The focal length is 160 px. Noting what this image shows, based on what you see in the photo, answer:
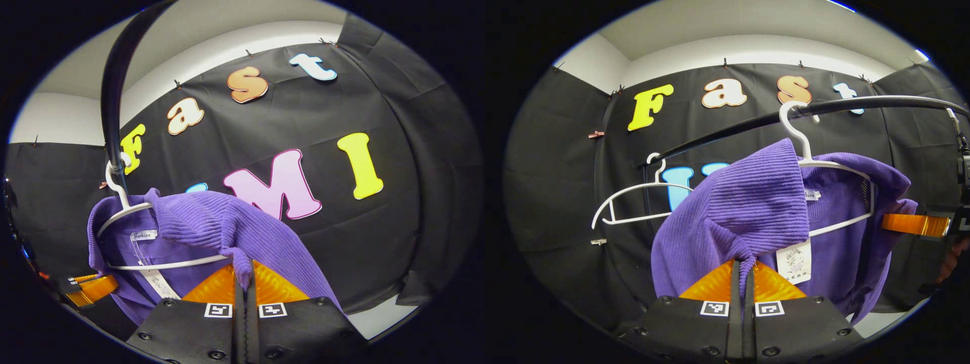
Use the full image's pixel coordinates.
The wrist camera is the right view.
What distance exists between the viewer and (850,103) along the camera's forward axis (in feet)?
0.415

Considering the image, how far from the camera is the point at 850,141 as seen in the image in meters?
0.657

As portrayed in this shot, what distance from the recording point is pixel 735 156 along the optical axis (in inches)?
28.68

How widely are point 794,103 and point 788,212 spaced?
156 mm

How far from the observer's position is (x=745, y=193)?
130 millimetres

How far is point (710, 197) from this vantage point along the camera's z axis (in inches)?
5.44

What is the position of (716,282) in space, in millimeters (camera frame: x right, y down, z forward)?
(-10, 80, 92)

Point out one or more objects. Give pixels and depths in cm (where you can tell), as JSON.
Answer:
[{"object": "white hanger", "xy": [808, 161]}, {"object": "black rail", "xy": [875, 104]}, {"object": "empty hanger", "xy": [632, 199]}, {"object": "purple garment", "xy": [743, 211], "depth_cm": 12.8}]

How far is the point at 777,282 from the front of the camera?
9.0 cm

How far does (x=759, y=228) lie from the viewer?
125 millimetres

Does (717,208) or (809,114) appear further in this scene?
(809,114)

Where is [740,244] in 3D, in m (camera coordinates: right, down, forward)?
(0.010, 0.059, 0.124)

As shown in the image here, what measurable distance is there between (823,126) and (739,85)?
1.699 ft

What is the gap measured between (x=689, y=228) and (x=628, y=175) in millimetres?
798

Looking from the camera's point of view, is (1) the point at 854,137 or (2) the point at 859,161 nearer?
(2) the point at 859,161

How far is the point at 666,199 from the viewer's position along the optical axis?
741 mm

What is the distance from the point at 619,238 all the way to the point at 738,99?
3.654ft

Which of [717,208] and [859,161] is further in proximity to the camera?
[859,161]
